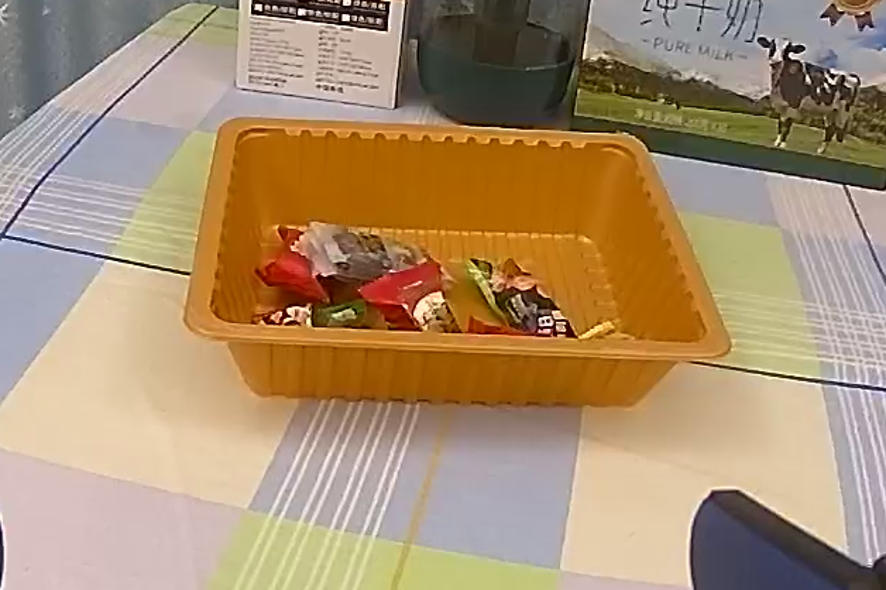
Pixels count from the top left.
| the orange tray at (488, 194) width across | 0.277 meters |
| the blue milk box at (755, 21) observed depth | 0.754 meters |
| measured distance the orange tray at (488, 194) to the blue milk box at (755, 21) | 0.270 meters |
